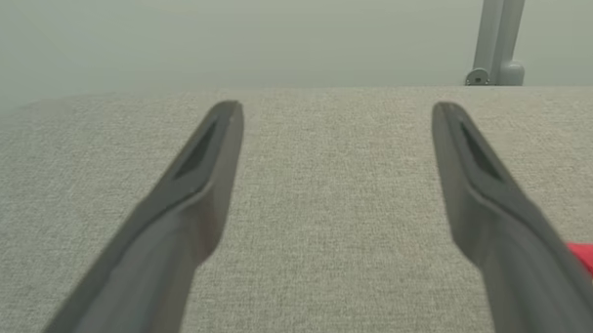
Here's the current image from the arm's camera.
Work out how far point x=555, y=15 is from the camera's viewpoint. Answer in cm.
66.7 cm
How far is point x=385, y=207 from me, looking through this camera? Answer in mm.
284 mm
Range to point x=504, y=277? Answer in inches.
2.9 in
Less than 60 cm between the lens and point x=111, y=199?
Yep
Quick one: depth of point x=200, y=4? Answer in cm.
66.4 cm
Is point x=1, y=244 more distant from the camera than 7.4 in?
Yep
